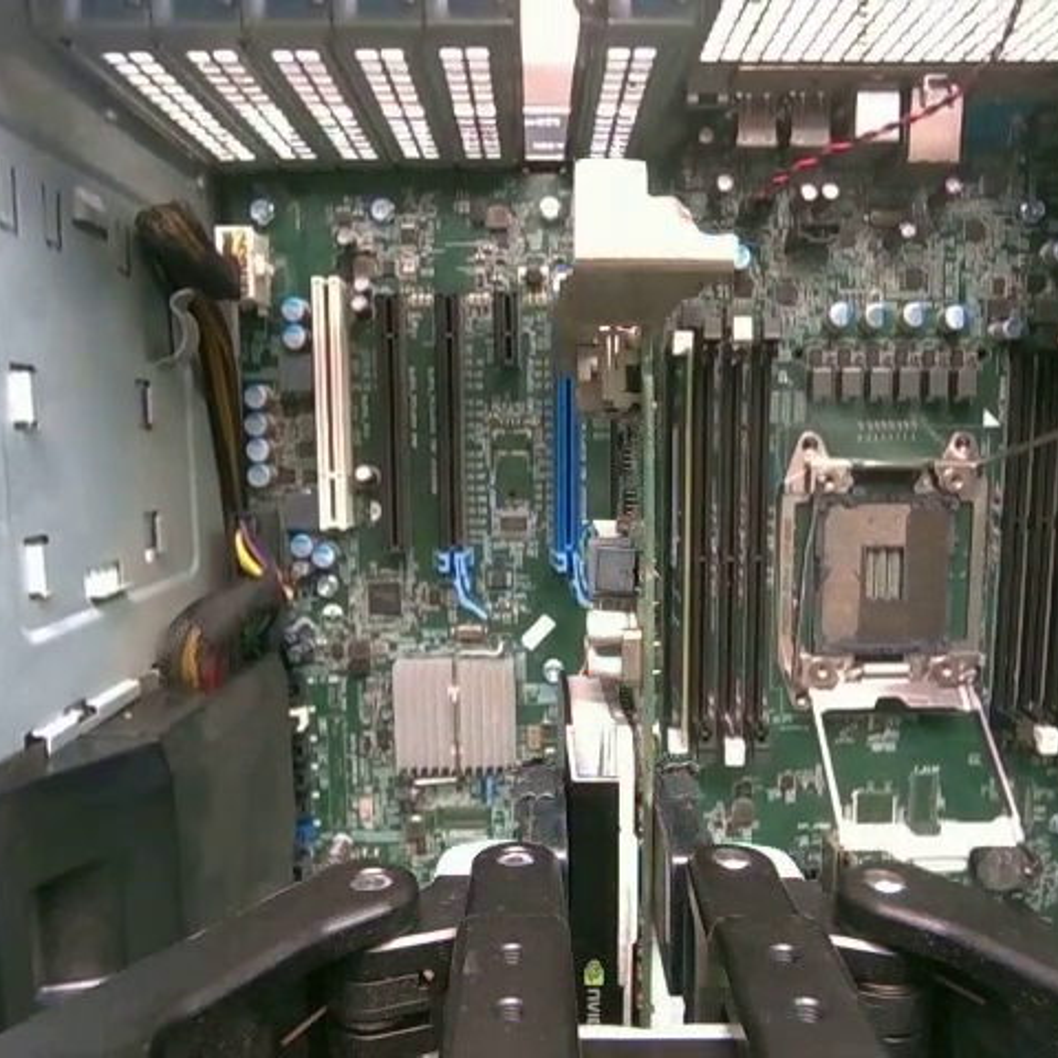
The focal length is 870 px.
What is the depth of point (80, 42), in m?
0.199
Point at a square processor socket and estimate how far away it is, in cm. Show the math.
Location: (882, 556)
Endpoints: (881, 656), (886, 495)
Size in pixels = √((886 - 881)² + (656 - 495)²) = 161 px
Physical size ≈ 6.0 cm
Distance = focal length · physical size / size in pixels = 870 · 6.0 / 161 = 32.4 cm
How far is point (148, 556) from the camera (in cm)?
25.5
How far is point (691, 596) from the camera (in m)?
0.316
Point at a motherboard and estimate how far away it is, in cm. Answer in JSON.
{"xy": [810, 494], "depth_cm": 31.5}
